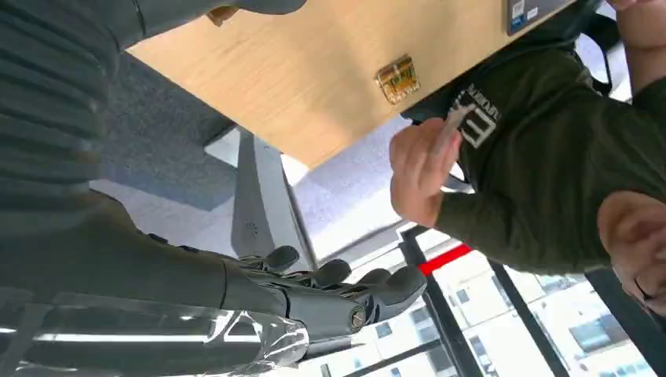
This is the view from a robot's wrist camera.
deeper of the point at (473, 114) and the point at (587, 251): the point at (473, 114)
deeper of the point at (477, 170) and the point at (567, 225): the point at (477, 170)
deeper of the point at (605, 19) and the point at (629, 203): the point at (605, 19)
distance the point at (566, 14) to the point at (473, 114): 28.3 cm
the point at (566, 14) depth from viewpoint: 75.3 cm
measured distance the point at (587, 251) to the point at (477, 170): 30.6 cm
